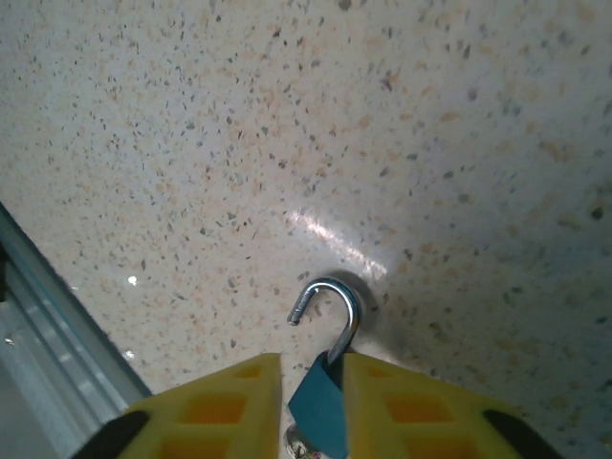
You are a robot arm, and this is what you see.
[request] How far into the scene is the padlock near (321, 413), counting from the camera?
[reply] Around 10.5 cm
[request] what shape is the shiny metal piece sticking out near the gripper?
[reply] it's curved like a hook.
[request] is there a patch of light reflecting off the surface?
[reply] yes, there's a bright streak of glare near the middle.
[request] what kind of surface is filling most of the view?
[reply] a pale speckled surface
